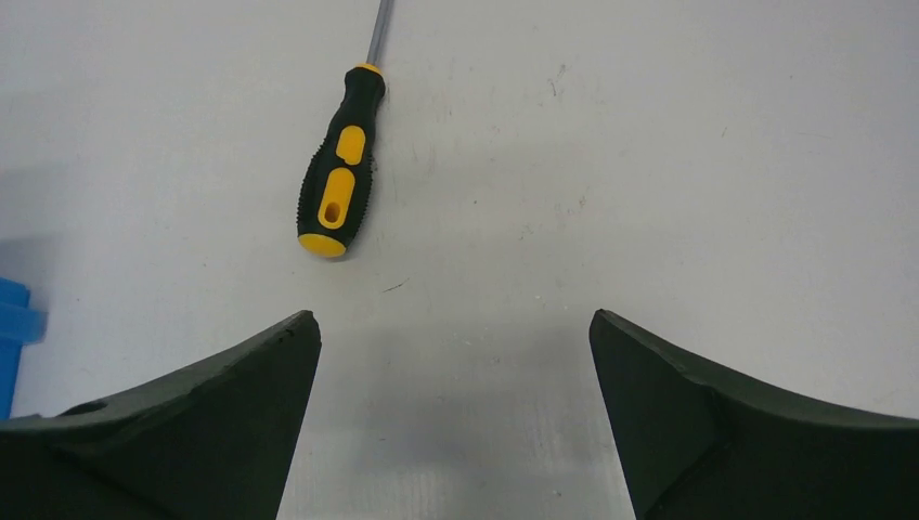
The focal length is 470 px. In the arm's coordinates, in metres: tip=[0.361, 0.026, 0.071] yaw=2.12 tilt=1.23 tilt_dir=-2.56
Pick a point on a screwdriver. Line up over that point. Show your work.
Screwdriver: at (336, 183)
Where the gripper would land: (472, 350)
Offset right in the image ≈ -0.055 m
Offset up in the image ≈ 0.069 m
Image right, in the arm's axes = (cos(yaw), sin(yaw)) = (cos(2.12), sin(2.12)) = (-0.522, 0.853)
Image up, in the arm's axes = (-sin(yaw), cos(yaw)) = (-0.853, -0.522)
Move = offset right · image right + offset up · image up = -0.055 · (-0.522, 0.853) + 0.069 · (-0.853, -0.522) = (-0.030, -0.083) m
New position = tip + move = (0.361, 0.026) + (-0.030, -0.083) = (0.331, -0.057) m
Distance to move = √((-0.030)² + (-0.083)²) = 0.088 m
Lined up to begin with (within 0.02 m)? 0.088 ≥ 0.02, so no
